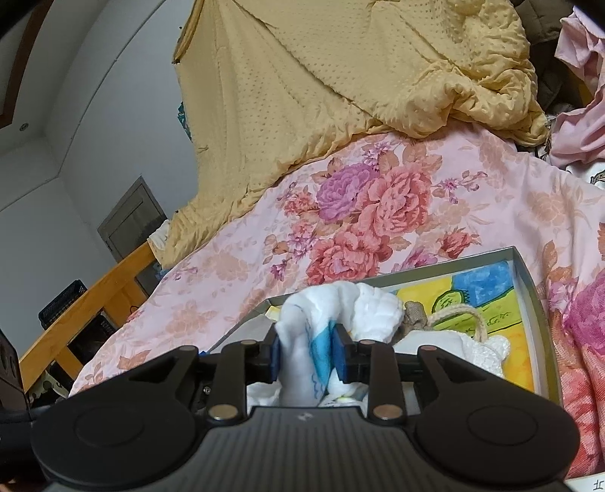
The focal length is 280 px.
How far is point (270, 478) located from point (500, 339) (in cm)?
15.6

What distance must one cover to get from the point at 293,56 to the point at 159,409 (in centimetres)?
88.9

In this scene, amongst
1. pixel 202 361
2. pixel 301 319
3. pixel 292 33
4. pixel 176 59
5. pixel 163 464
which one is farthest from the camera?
pixel 176 59

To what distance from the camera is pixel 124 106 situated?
117.7 cm

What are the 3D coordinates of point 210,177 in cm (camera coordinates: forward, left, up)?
(94.8, 34.7, 31.0)

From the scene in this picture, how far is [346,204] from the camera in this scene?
504mm

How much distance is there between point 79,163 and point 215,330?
7.053 ft

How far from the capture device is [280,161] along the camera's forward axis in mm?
631

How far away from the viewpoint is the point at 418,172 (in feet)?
1.435

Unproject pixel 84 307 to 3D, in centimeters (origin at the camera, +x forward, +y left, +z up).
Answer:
(50.1, 52.2, -10.4)

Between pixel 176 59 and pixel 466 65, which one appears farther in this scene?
pixel 176 59

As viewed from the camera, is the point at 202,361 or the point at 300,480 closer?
the point at 300,480

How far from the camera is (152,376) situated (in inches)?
2.84

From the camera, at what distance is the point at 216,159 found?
3.083 ft

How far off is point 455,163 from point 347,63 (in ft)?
1.384

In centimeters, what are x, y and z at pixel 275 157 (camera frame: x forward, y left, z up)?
(66.9, 7.6, 26.5)

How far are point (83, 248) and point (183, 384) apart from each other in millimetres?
2642

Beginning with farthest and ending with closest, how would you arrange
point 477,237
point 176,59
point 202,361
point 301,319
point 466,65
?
point 176,59, point 466,65, point 477,237, point 301,319, point 202,361

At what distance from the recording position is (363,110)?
0.537m

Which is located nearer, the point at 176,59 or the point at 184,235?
the point at 184,235

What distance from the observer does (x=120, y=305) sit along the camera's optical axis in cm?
59.1

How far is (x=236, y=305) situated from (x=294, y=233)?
0.174 m

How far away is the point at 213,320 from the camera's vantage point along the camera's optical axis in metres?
0.438
